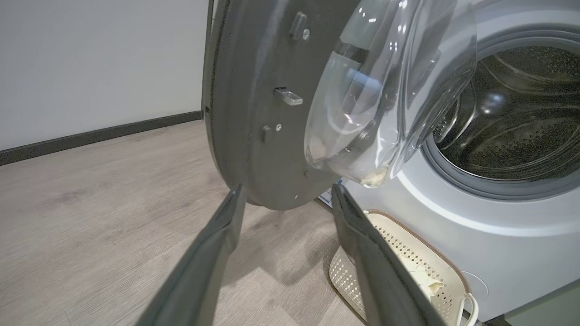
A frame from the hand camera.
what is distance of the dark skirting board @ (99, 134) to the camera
Looks like 78.3 cm.
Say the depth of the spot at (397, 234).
The depth is 60.5 cm.
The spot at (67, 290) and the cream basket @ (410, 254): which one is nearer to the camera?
The spot at (67, 290) is closer.
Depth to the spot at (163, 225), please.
59.3 cm from the camera.
